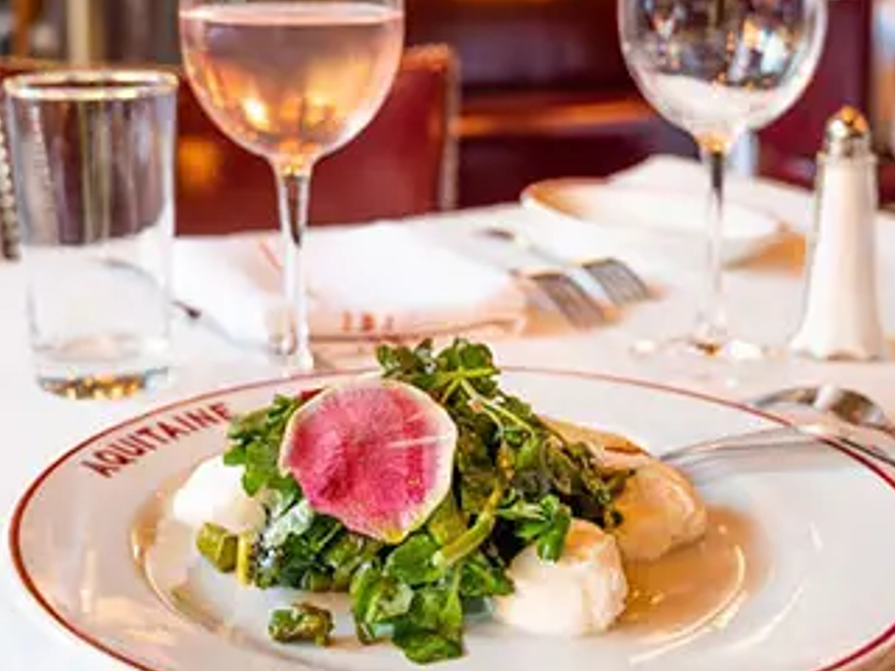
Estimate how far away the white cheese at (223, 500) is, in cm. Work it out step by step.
Edges: (169, 509), (263, 509)
True size: about 3.0 cm
Size in the image = 263 - 169 = 94 px
Focal length: about 1490 px
Distance = focal length * true size / size in the image = 1490 * 3.0 / 94 = 47.6 cm
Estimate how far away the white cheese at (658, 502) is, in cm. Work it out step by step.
Edges: (649, 456), (649, 562)
True size: about 3.3 cm
Size in the image = 562 - 456 = 106 px
Distance = focal length * true size / size in the image = 1490 * 3.3 / 106 = 46.4 cm
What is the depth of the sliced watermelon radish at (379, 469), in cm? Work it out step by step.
Edges: (279, 457), (455, 457)
True size: about 5.1 cm
Size in the image = 455 - 279 = 176 px
Distance = focal length * true size / size in the image = 1490 * 5.1 / 176 = 43.2 cm
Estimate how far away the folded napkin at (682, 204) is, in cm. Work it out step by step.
Edges: (618, 173), (778, 238)
True size: about 11.5 cm
Size in the image = sqrt((778 - 618)^2 + (238 - 173)^2) = 173 px
Distance = focal length * true size / size in the image = 1490 * 11.5 / 173 = 99.0 cm
